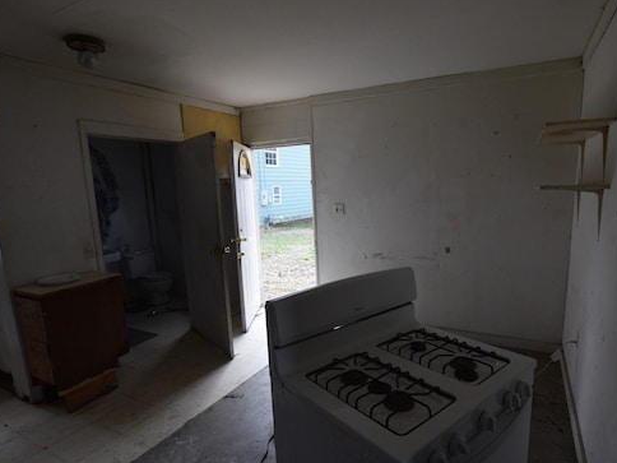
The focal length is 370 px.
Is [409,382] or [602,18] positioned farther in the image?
[602,18]

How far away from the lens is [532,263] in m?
2.80

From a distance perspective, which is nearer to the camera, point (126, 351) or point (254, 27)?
point (254, 27)

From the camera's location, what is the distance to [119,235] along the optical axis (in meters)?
4.61

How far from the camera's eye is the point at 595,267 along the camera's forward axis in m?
1.75

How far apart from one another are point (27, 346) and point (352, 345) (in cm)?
237

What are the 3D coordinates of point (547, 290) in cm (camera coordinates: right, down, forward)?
(193, 47, 277)

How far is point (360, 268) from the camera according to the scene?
360 cm

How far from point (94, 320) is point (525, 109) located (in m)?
3.50

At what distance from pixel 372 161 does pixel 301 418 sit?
2640mm

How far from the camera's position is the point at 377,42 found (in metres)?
2.28

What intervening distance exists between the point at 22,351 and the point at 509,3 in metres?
3.59

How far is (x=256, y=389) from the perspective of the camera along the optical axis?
266 centimetres

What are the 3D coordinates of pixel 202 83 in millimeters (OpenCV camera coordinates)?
(-867, -1221, 3177)

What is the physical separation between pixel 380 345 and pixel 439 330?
11.9 inches

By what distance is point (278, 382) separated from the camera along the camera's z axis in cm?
124

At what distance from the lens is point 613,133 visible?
156 centimetres

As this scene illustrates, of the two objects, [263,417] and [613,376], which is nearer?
[613,376]

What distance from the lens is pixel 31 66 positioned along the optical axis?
260 centimetres

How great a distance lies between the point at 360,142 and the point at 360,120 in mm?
193

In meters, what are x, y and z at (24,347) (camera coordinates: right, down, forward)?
(-1.89, 0.79, 2.59)

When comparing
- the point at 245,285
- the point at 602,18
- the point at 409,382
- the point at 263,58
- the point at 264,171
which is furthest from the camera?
the point at 264,171

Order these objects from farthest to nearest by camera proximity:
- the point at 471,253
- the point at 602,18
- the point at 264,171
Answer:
the point at 264,171 > the point at 471,253 > the point at 602,18
